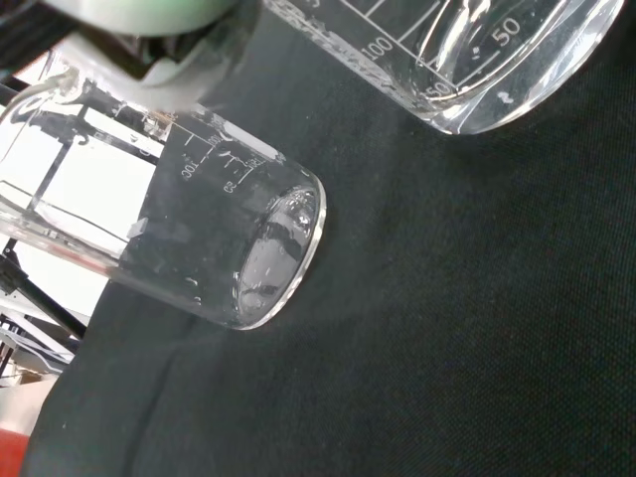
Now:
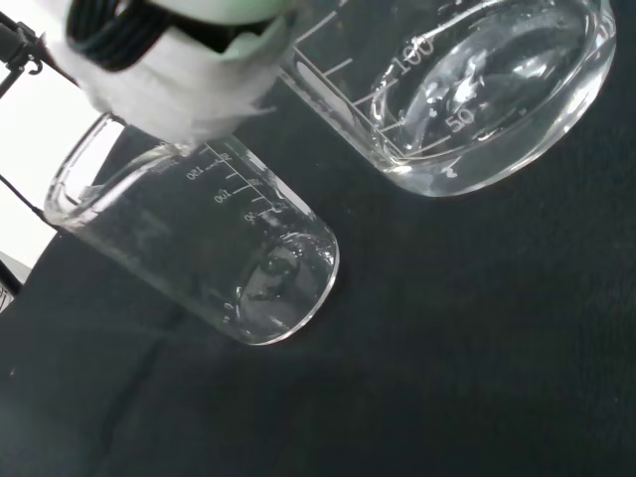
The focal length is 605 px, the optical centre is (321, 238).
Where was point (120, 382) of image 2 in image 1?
[143, 406]
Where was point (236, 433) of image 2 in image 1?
[232, 430]
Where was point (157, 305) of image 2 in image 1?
[175, 318]
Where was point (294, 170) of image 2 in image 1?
[288, 139]
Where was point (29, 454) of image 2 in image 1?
out of view
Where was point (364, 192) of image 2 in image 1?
[348, 129]
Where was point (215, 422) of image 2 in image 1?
[215, 424]
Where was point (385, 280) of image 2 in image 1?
[369, 211]
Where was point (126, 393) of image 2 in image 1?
[146, 415]
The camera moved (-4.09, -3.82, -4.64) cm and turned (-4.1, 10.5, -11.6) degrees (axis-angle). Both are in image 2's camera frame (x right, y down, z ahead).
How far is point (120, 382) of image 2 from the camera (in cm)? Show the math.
Match in image 1: (143, 406)
Lens distortion: small
With the camera's turn undone = (143, 406) rotated by (4.1, -10.5, 11.6) degrees = (-10, 319)
Disparity in x = -10 - 120 = -130 px
Pixels from centre = -10 - 321 = -331 px
Depth = (focal length * move right - pixels from centre * move ahead) / disparity = (605 * (-4.09) - (-331) * (-4.64)) / (-130) = (-2474.45 - 1535.84) / (-130) = -4010.29 / (-130) = 30.8 cm
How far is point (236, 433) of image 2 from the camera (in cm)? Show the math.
Match in image 1: (232, 430)
Lens distortion: small
With the camera's turn undone = (232, 430) rotated by (4.1, -10.5, 11.6) degrees = (83, 358)
Disparity in x = 83 - 236 = -153 px
Pixels from centre = 83 - 321 = -238 px
Depth = (focal length * move right - pixels from centre * move ahead) / disparity = (605 * (-4.09) - (-238) * (-4.64)) / (-153) = (-2474.45 - 1104.32) / (-153) = -3578.77 / (-153) = 23.4 cm
